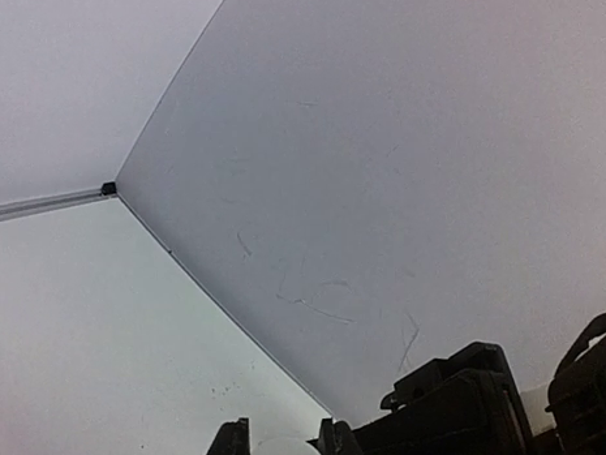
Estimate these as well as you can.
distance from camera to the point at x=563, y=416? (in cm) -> 10.4 centimeters
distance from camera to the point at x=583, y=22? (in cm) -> 51.4 centimeters
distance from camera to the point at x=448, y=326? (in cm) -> 67.3 centimeters
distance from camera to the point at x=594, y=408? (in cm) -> 9.4 centimeters
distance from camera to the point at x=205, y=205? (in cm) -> 79.5 centimeters
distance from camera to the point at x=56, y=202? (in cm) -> 70.9 centimeters
